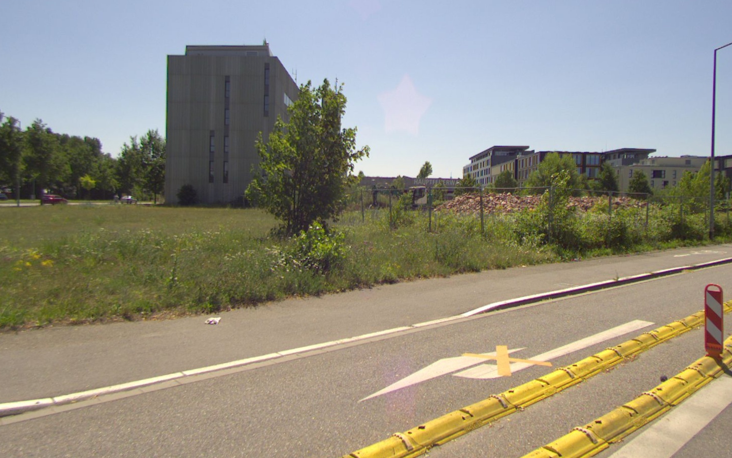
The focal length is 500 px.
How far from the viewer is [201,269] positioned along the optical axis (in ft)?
27.6

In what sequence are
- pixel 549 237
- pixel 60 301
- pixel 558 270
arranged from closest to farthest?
pixel 60 301 < pixel 558 270 < pixel 549 237

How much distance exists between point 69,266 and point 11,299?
2407mm

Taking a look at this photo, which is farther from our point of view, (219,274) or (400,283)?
(400,283)

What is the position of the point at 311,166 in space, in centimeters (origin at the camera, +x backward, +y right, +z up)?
(-1529, -166, 182)

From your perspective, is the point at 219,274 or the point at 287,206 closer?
the point at 219,274

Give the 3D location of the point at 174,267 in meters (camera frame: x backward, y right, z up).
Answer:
(-8.05, -3.05, -0.59)

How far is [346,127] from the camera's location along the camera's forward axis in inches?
648

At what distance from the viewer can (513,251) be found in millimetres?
12596

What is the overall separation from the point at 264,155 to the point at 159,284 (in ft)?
32.0

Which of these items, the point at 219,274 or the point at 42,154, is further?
the point at 42,154

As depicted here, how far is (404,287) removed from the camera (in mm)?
8906

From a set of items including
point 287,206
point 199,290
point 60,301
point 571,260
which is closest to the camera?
point 60,301

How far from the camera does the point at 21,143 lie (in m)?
53.3

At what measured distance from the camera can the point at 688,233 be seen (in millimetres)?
20931

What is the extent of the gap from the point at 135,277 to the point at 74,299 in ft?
5.91

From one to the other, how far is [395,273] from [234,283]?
3273mm

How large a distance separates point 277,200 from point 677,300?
11.4 meters

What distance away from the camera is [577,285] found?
9407mm

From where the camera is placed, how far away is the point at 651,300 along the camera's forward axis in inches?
328

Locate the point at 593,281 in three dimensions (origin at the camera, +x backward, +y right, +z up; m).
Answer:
(-9.95, 4.45, -0.98)

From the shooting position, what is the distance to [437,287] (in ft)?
29.0

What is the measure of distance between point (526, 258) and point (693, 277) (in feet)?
11.8
